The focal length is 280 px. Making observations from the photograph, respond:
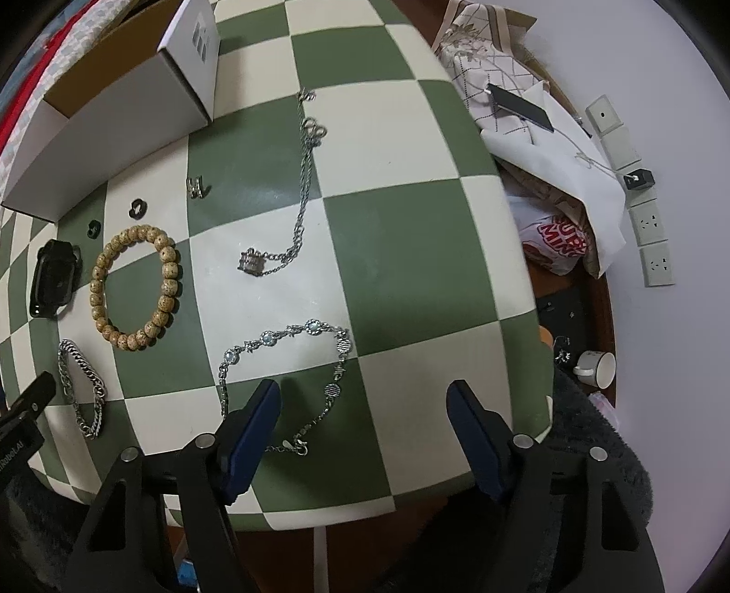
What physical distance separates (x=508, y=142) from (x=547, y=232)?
185 mm

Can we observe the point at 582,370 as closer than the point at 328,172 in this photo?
No

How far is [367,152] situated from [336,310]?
0.280 feet

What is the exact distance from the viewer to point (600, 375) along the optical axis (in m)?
0.480

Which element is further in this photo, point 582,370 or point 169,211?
point 582,370

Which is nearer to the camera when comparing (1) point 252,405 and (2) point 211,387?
(1) point 252,405

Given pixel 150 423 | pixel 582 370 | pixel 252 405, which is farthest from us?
pixel 582 370

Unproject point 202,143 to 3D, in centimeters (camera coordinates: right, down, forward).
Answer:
(-9.8, -9.4, 13.3)

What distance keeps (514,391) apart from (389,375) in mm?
73

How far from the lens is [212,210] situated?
0.428 ft

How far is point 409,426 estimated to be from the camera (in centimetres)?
12.9

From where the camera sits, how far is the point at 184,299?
12.6cm

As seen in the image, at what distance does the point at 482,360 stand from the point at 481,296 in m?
0.033

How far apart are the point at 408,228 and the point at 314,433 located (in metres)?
0.111

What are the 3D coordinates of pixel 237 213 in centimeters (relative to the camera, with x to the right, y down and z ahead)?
(-6.6, -4.4, 13.1)

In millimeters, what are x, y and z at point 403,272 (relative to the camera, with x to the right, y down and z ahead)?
(18, -11, 134)

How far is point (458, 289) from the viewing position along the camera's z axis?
0.135 metres

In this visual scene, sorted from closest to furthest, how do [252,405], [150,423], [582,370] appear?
[252,405] < [150,423] < [582,370]

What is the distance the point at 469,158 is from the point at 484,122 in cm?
43.7

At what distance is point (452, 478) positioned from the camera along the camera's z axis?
128 mm

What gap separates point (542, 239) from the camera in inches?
18.31

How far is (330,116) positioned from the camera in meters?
0.138

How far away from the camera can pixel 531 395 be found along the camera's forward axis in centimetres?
13.4
